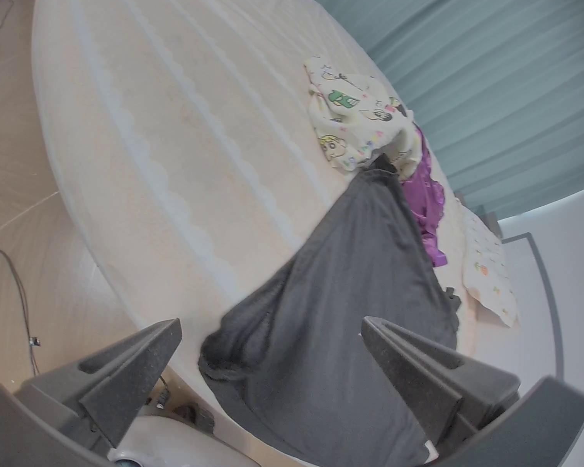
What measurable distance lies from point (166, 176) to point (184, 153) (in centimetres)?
2.7

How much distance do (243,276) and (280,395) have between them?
107mm

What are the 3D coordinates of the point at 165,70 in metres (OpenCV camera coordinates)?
(-0.125, -0.167, 0.141)

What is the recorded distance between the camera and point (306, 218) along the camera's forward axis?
0.21m

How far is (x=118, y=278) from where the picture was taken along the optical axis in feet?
0.35

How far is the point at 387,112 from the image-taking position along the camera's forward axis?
0.815ft

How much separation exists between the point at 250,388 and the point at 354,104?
0.36m

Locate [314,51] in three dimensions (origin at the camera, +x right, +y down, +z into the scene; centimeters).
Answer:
(6.8, -44.7, 38.3)

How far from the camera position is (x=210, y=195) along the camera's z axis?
14.8 centimetres

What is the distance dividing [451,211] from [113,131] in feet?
3.79

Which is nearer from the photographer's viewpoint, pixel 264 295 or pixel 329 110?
pixel 264 295

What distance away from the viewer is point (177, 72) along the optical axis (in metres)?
0.15

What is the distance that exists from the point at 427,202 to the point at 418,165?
76 millimetres

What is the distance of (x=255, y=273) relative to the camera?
15.8 centimetres

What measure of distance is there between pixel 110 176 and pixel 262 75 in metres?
0.24

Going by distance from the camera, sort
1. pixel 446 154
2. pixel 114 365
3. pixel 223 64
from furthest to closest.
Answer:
pixel 446 154, pixel 223 64, pixel 114 365

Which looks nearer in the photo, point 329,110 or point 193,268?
point 193,268

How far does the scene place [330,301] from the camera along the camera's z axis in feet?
0.64

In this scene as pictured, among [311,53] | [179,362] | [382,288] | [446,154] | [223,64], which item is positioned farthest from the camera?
[446,154]

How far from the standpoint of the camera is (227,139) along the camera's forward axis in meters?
0.17

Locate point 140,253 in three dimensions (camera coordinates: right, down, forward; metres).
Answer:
(-0.099, 0.015, 0.110)

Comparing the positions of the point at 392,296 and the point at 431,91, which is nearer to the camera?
the point at 392,296

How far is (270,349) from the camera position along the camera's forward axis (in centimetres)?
14.7
